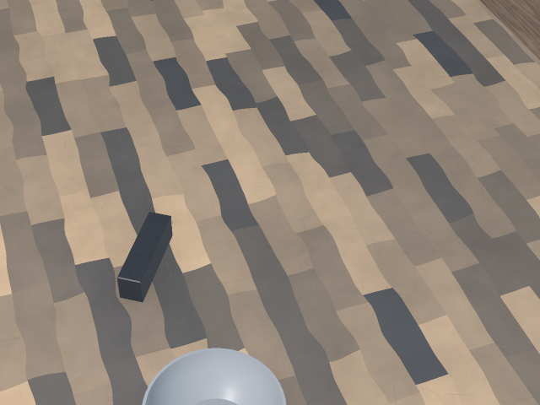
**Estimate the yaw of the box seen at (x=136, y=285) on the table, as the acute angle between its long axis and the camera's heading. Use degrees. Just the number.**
12

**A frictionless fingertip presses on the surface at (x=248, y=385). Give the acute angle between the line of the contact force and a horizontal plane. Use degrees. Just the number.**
35

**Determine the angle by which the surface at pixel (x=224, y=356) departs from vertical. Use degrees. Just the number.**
10

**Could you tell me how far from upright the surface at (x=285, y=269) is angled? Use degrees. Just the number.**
90

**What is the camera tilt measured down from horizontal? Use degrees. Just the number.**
45

